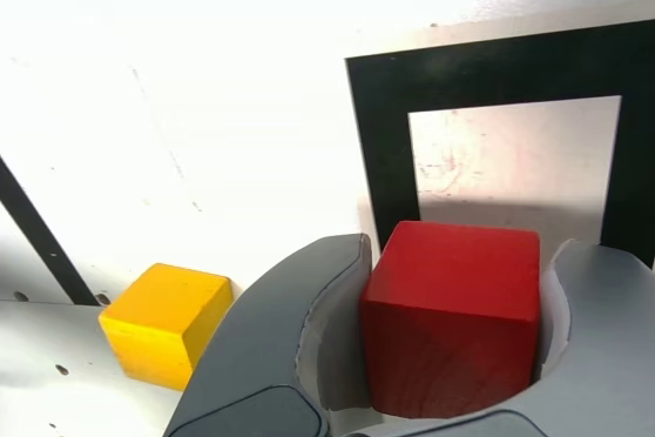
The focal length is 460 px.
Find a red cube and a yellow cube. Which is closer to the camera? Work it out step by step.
Red cube: at (452, 314), depth ≈ 9.9 cm
Yellow cube: at (166, 322), depth ≈ 19.1 cm
Comparison: 9.9 < 19.1
Answer: red cube
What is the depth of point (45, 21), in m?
0.160
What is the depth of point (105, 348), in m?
0.282
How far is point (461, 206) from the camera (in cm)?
16.2
